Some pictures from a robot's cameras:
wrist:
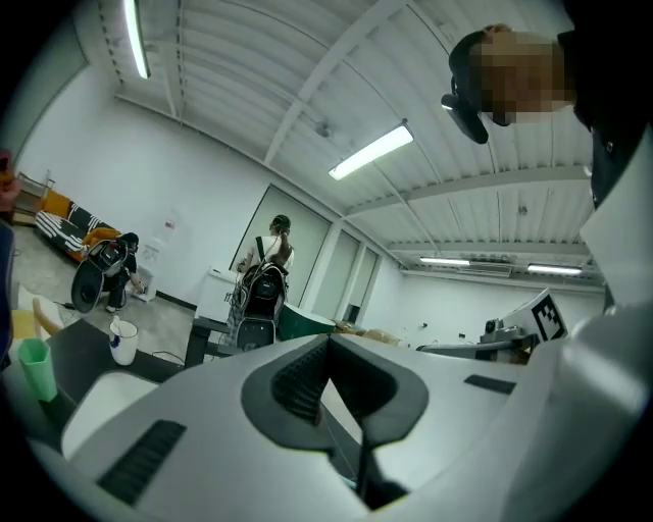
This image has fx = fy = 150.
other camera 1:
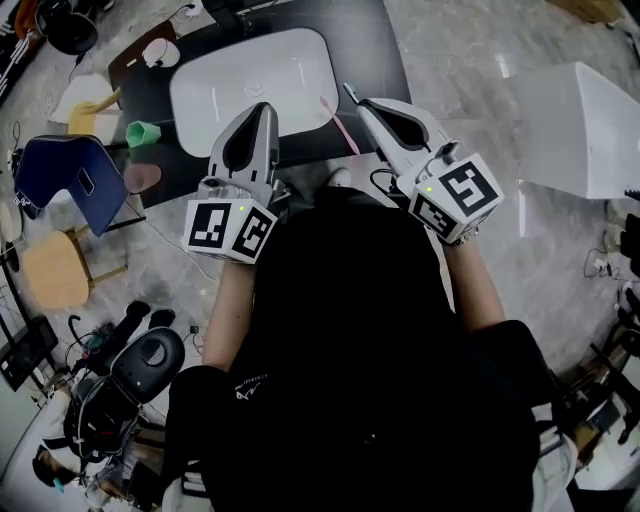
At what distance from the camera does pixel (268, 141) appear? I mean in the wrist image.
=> Roughly 6 feet.
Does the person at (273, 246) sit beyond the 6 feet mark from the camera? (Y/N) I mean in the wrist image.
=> N.
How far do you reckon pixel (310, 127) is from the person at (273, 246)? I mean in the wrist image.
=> Roughly 5 feet.
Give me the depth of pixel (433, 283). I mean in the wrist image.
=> Roughly 13 feet.
